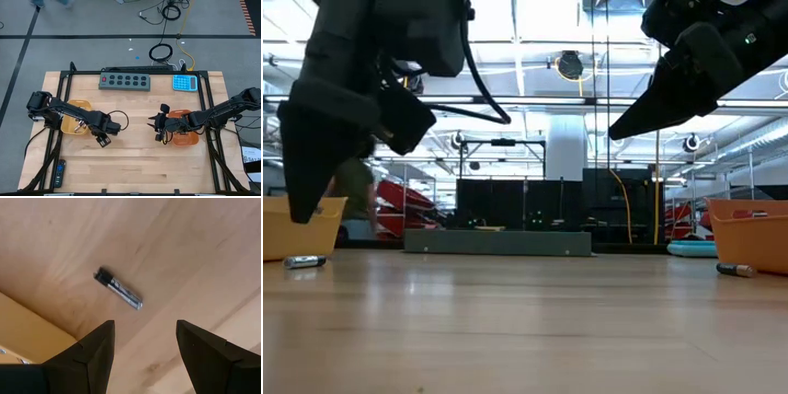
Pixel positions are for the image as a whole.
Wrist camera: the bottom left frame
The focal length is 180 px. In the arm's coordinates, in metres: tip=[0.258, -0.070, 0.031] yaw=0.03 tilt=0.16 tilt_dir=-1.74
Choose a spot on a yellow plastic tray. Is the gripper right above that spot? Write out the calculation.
Yellow plastic tray: at (13, 326)
Where the gripper would land: (143, 294)
Error right in the image ≈ -0.099 m
Error up in the image ≈ -0.014 m
Image right, in the arm's axes = (cos(yaw), sin(yaw)) = (cos(0.03), sin(0.03)) = (1.000, 0.030)
Image up, in the arm's axes = (-sin(yaw), cos(yaw)) = (-0.030, 1.000)
Move = error right × image right + error up × image up = -0.099 × (1.000, 0.030) + (-0.014) × (-0.030, 1.000) = (-0.099, -0.017) m
New position = tip + move = (0.258, -0.070) + (-0.099, -0.017) = (0.159, -0.087) m
Length of the move = √((-0.099)² + (-0.017)²) = 0.100 m
Lined up (within 0.02 m)? 0.100 ≥ 0.02, so no
